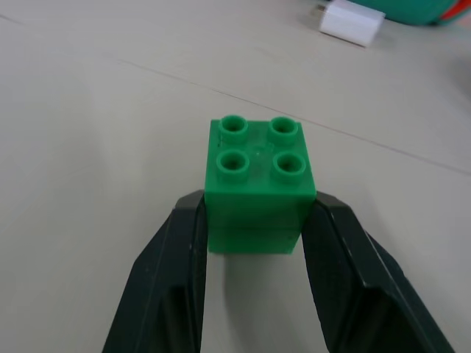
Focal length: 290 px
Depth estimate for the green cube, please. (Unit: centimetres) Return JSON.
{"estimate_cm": 8.1}
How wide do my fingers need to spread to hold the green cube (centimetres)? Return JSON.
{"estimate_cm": 3.1}
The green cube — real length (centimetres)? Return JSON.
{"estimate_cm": 4.4}
